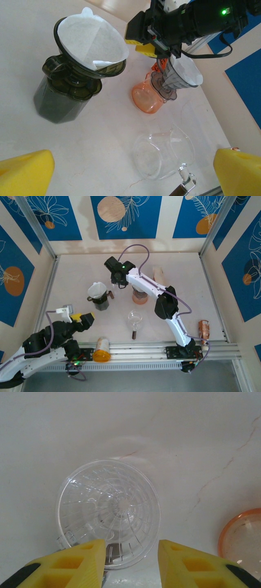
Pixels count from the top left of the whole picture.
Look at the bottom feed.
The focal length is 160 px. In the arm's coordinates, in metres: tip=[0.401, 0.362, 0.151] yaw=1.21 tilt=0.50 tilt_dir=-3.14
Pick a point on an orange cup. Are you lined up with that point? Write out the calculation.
Orange cup: at (243, 536)
Where the gripper would land: (149, 514)
Gap right in the image ≈ 0.119 m
Gap up in the image ≈ -0.024 m
Image right, in the arm's axes = (cos(yaw), sin(yaw)) = (cos(1.21), sin(1.21)) = (0.353, 0.936)
Image up, in the arm's axes = (-sin(yaw), cos(yaw)) = (-0.936, 0.353)
Move = gap right × image right + gap up × image up = 0.119 × (0.353, 0.936) + (-0.024) × (-0.936, 0.353) = (0.064, 0.103) m
Goal = tip + move = (0.401, 0.362) + (0.064, 0.103) = (0.465, 0.465) m
Distance to move = √(0.064² + 0.103²) = 0.121 m
Lined up (within 0.02 m)? 0.121 ≥ 0.02, so no
